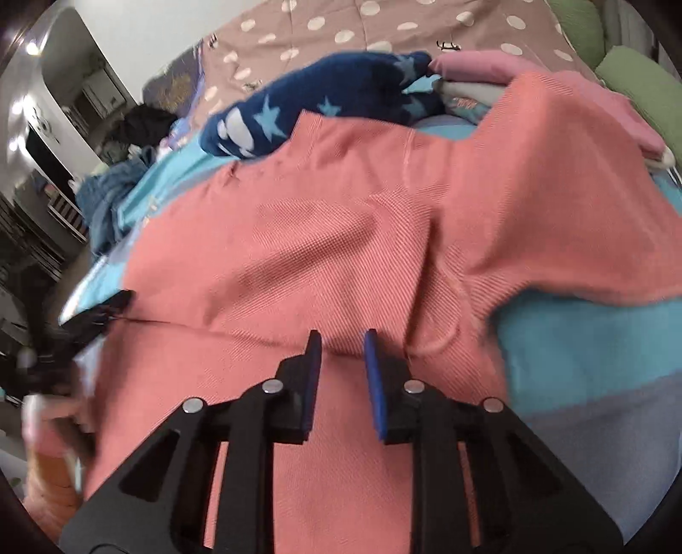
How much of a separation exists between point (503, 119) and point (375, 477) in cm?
19.9

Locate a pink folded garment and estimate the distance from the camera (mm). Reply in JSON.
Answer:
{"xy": [490, 68], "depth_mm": 129}

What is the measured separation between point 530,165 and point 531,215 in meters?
0.026

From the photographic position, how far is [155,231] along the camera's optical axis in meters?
0.273

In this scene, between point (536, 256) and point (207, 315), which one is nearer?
point (536, 256)

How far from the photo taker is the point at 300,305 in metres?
0.143

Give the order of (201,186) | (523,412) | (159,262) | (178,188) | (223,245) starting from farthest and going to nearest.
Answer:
(178,188)
(201,186)
(159,262)
(223,245)
(523,412)

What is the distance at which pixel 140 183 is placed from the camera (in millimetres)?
655

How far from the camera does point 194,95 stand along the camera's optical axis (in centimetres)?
83.7

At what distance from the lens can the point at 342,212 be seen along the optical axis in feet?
0.532

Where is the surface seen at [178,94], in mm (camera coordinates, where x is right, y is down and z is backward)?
(-783, -843, -860)

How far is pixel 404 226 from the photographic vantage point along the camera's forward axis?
138 mm

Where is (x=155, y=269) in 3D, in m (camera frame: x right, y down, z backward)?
(-0.192, -0.001, -0.222)

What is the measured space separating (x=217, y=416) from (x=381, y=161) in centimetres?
19.1

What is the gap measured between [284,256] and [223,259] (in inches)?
2.46

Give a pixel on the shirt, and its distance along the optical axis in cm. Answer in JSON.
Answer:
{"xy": [341, 239], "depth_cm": 15.1}

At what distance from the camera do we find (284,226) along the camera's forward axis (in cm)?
18.4

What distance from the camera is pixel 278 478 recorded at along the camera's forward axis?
9.7 centimetres

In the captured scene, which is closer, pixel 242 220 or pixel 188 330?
pixel 188 330
